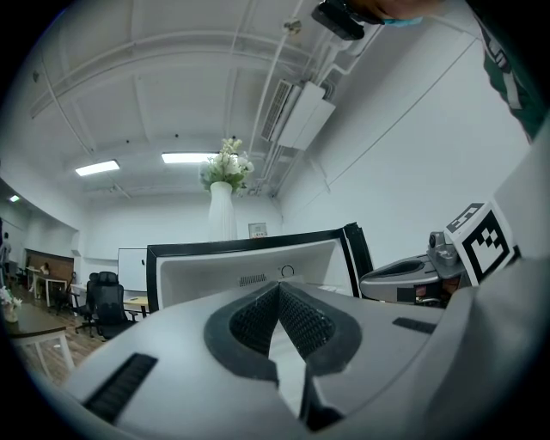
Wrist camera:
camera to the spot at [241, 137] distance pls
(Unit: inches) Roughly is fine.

around 87 inches

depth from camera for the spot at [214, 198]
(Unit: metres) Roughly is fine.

around 0.40 metres

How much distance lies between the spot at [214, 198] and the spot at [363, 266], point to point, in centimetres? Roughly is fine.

around 46 centimetres

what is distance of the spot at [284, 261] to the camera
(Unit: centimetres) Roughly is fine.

around 44 centimetres

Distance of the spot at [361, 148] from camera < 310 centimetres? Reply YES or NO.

YES

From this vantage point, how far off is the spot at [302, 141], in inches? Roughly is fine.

around 75 inches

